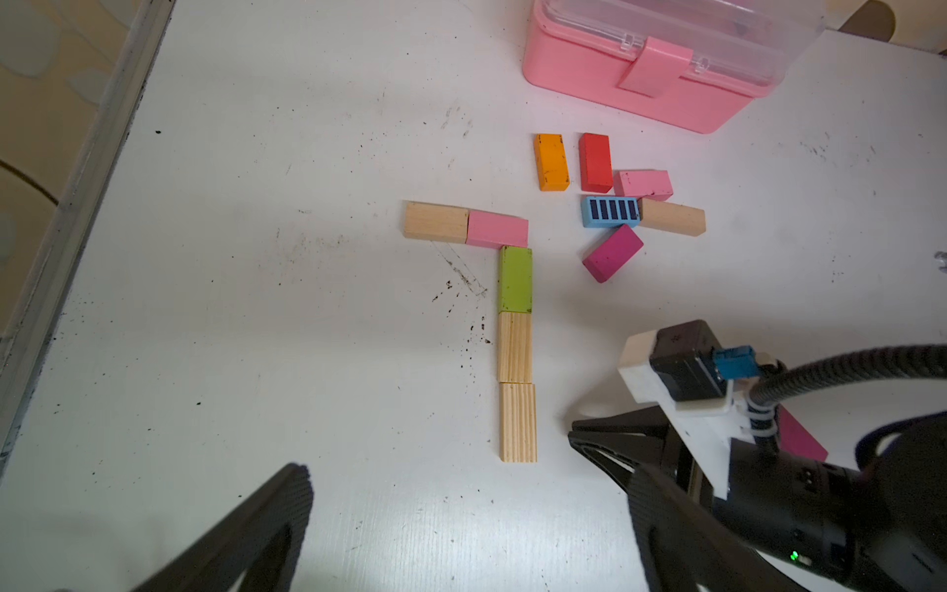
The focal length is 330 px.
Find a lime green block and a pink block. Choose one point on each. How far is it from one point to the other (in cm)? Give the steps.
Lime green block: pixel (514, 255), depth ~ 31.3 cm
Pink block: pixel (606, 260), depth ~ 32.7 cm
Offset across the image ~ 9.3 cm
Depth offset = 32.7 - 31.3 = 1.4 cm
Distance = sqrt(offset across the image**2 + depth offset**2) = sqrt(9.3**2 + 1.4**2) = 9.4 cm
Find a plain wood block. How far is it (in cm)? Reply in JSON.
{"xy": [514, 348], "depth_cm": 29.3}
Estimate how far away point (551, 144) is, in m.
0.352
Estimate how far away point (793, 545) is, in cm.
17.3
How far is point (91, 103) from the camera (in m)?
0.339
